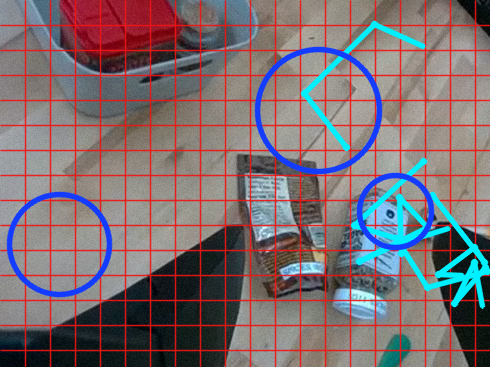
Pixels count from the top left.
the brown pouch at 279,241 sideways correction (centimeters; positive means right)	-3.0
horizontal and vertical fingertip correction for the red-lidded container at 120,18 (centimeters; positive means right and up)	-12.5, +5.3
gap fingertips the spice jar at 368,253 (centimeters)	25.1
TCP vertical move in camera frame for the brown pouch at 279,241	down
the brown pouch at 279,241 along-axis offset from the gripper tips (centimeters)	20.1
